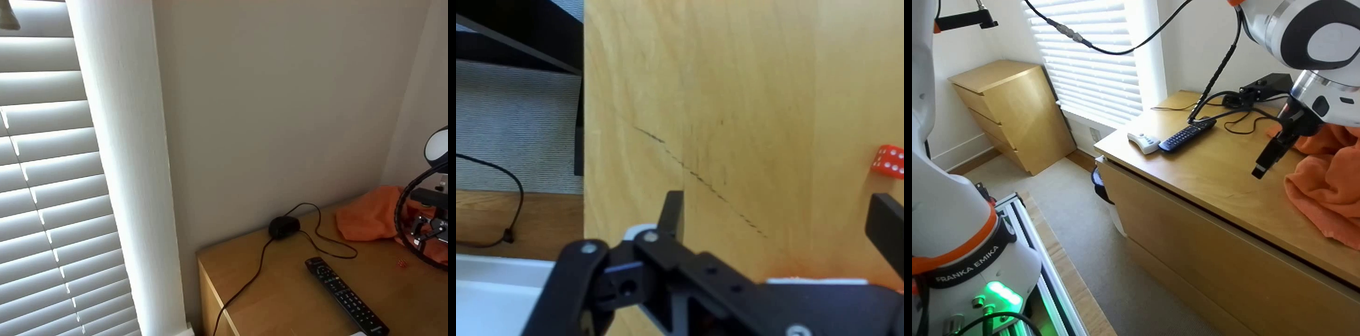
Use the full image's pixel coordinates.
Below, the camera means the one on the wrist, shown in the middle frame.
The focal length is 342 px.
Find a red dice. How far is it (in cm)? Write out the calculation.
Pixel: (893, 162)
Edge pixels: (889, 176), (898, 147)
Size in pixels = √((898 - 889)² + (176 - 147)²) = 30 px
Actual size ≈ 1.6 cm
Depth = focal length · actual size / size in pixels = 342 · 1.6 / 30 = 18.2 cm
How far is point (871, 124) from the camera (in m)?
0.195
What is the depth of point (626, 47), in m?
0.215
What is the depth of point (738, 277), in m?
0.089
